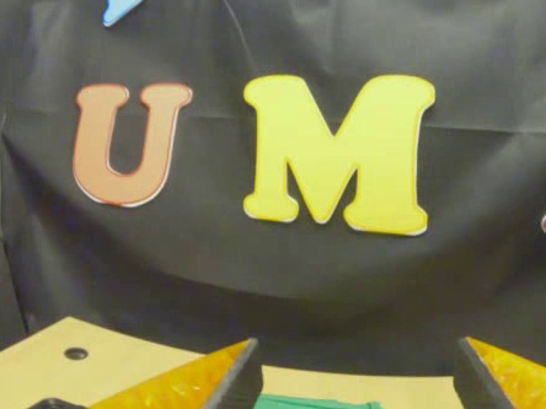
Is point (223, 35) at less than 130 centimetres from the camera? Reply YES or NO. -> YES
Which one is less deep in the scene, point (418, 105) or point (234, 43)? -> Point (418, 105)
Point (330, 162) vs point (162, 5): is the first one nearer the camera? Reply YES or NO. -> YES
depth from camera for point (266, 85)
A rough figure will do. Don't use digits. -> Seventy-one centimetres
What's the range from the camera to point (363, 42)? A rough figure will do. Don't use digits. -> Sixty-four centimetres
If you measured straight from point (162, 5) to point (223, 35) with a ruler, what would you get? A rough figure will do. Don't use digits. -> Twenty-one centimetres
